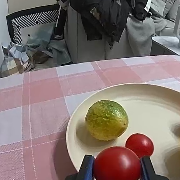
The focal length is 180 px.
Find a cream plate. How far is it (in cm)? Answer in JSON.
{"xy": [150, 106], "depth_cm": 28.0}
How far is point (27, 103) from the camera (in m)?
0.285
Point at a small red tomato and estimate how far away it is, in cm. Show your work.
Position in the image: (139, 145)
Edge pixels: (129, 136), (152, 154)
Apparent span = √((152 − 129)² + (154 − 136)²) = 29 px
Physical span ≈ 3.3 cm
Depth = focal length × physical span ÷ apparent span = 180 × 3.3 ÷ 29 = 20.5 cm
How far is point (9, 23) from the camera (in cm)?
130.7
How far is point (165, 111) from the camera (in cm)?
27.5
